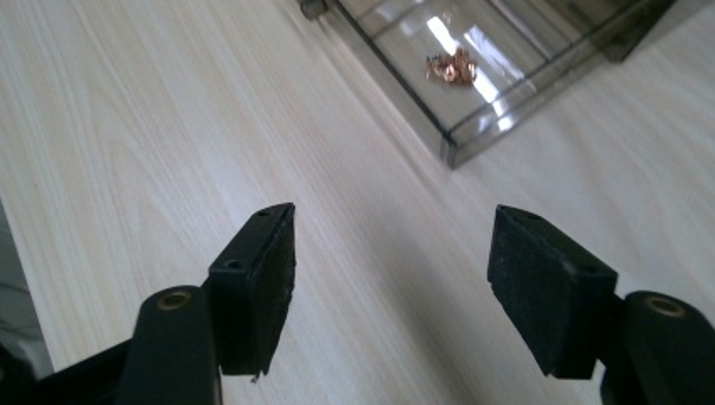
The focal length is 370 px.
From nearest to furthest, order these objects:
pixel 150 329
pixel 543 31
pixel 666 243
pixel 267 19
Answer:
pixel 150 329 → pixel 666 243 → pixel 543 31 → pixel 267 19

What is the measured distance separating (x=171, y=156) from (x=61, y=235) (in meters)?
0.068

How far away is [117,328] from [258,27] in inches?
6.53

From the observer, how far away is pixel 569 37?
167 millimetres

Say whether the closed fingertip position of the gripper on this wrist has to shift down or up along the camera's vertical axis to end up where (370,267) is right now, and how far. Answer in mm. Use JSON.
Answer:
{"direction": "down", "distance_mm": 19}

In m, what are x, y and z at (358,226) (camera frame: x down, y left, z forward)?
(0.010, -0.001, 0.163)

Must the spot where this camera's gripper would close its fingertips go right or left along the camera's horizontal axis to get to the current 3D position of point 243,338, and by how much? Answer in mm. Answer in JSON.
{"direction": "left", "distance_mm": 31}

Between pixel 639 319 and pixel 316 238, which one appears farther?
pixel 316 238

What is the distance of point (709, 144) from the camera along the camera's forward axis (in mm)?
149

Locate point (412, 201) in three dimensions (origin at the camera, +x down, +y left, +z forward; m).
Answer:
(-0.001, -0.025, 0.162)

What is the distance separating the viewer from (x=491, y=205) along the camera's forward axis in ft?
0.512

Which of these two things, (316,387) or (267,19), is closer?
(316,387)

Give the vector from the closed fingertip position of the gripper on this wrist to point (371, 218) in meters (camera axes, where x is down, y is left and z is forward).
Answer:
(-0.002, 0.002, 0.051)

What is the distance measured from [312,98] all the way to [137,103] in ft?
0.323

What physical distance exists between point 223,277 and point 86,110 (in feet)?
0.636

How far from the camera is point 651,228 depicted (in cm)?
14.5

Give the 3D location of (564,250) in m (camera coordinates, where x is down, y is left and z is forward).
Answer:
(0.009, -0.042, 0.073)

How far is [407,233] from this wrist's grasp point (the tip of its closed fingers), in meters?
0.049

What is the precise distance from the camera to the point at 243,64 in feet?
0.631

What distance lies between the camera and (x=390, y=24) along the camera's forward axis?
0.183m

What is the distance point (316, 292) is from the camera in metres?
0.159

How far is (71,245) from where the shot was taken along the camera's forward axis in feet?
0.598

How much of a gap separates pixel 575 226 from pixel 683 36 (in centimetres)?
9.9

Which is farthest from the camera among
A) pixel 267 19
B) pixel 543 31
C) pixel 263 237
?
pixel 267 19

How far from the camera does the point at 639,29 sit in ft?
0.530

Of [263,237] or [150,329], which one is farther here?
[263,237]
